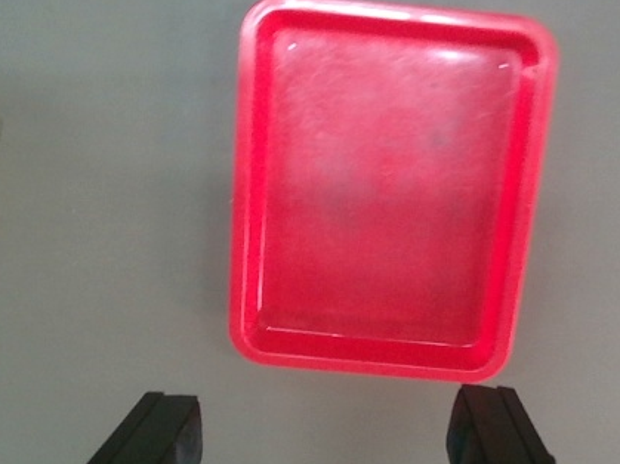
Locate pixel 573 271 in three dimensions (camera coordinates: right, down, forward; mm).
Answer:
(252, 38, 526)

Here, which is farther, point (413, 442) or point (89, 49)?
point (413, 442)

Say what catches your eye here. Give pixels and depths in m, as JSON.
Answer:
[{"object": "red tray", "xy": [524, 215], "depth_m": 0.492}]

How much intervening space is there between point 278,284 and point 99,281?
17.7cm

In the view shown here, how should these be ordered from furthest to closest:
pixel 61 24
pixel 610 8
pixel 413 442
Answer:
pixel 413 442 → pixel 61 24 → pixel 610 8

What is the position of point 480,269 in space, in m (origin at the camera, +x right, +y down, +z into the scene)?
(0.162, 0.036, 0.534)

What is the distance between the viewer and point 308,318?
1.851ft

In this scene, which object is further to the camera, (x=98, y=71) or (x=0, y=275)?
(x=0, y=275)

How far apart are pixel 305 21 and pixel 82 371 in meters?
0.412

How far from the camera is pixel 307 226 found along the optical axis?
54.1 cm

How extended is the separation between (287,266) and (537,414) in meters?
0.296

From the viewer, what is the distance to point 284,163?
52.8 centimetres

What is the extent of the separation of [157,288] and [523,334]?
361 mm

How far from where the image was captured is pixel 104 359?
23.71 inches

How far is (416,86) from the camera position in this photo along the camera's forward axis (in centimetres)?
50.0

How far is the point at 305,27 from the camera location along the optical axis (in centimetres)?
49.5

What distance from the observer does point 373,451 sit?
596mm

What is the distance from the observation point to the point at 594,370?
1.798 ft
